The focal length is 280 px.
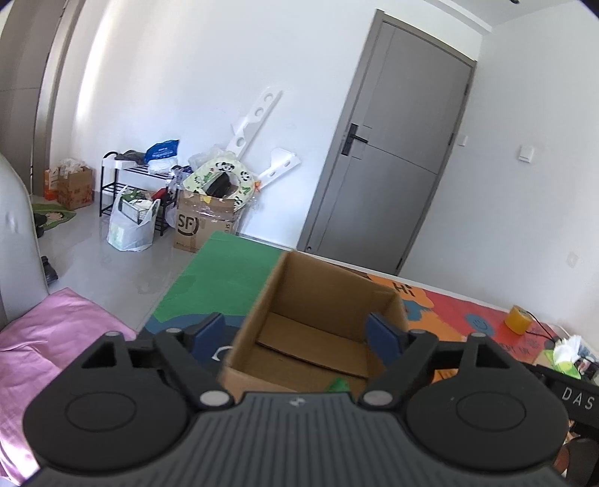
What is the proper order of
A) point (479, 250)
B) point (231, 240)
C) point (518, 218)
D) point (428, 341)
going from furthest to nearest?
point (479, 250) → point (518, 218) → point (231, 240) → point (428, 341)

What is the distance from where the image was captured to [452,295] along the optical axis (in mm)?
653

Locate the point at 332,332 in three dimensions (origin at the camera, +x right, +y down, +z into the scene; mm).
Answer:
(50, 114, 374)

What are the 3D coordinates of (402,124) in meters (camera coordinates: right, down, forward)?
(0.755, -0.896, 1.738)

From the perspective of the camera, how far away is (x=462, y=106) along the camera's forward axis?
5.358 feet

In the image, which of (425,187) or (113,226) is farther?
(425,187)

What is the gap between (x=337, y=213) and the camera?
2027mm

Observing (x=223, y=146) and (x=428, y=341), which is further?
(x=223, y=146)

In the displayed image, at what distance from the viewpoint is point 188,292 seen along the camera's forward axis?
1.220 feet

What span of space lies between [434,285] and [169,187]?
184.4cm

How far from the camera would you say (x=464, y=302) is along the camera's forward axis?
633 mm

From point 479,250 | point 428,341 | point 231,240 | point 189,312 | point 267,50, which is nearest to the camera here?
point 428,341

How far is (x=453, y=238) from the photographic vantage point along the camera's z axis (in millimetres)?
1576

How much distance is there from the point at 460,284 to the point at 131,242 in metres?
2.027

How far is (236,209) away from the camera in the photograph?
5.564 feet

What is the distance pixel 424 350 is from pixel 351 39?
207.3 centimetres

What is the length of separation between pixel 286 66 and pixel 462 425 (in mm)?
2005

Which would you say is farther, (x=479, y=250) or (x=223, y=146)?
(x=223, y=146)

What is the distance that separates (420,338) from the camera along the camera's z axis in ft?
0.308

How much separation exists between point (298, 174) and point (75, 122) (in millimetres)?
2058

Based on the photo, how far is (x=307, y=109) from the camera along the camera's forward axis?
67.55 inches

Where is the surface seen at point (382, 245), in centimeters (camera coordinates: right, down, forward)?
(67.5, -4.1, 213.2)

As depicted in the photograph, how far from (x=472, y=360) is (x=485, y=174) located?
1.746 metres
